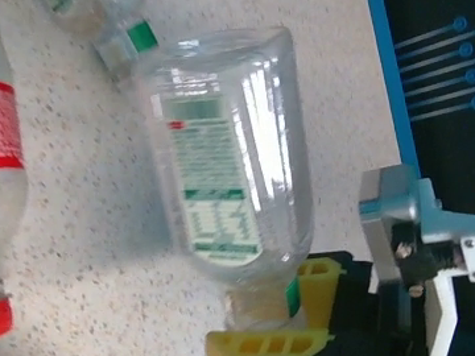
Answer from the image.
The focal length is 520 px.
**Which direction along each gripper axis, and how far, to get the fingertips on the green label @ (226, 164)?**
0.3 centimetres left, then 2.3 centimetres down, then 10.8 centimetres forward.

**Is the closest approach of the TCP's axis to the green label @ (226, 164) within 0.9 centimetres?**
No.

